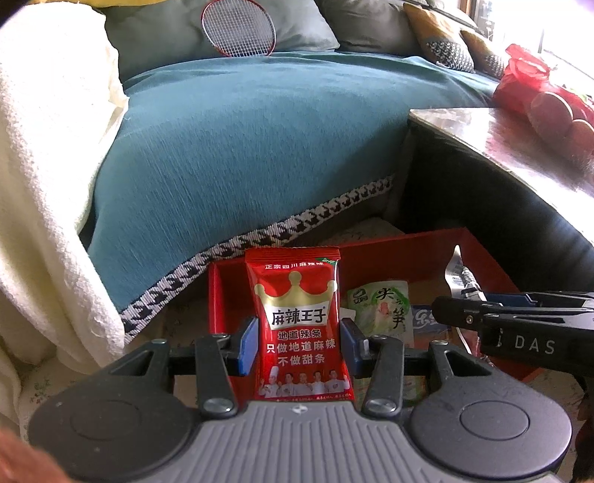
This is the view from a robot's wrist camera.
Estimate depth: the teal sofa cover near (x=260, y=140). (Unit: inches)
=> 8.9 in
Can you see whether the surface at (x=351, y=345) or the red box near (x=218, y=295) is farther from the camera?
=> the red box near (x=218, y=295)
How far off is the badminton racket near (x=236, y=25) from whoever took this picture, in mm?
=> 559 mm
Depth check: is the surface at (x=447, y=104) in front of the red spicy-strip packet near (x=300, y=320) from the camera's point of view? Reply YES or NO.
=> NO
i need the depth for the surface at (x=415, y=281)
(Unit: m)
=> 0.308 m
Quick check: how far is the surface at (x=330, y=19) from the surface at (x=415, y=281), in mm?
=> 1043 mm
